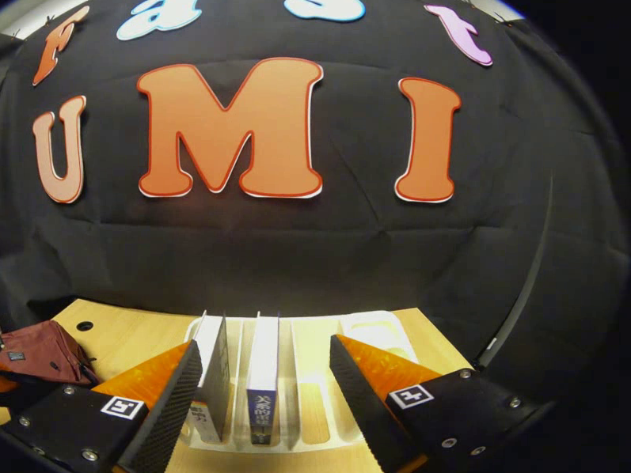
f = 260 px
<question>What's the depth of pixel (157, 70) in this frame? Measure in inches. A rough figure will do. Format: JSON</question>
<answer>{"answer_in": 12}</answer>
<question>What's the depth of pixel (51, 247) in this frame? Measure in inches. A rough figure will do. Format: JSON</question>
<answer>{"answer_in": 17}</answer>
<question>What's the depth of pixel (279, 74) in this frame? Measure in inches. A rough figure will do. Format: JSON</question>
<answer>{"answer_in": 14}</answer>
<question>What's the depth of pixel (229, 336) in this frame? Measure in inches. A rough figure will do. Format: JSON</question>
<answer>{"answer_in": 14}</answer>
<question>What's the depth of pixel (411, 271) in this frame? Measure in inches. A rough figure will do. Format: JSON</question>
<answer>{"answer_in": 23}</answer>
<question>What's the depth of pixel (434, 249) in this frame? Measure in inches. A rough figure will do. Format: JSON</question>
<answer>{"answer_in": 22}</answer>
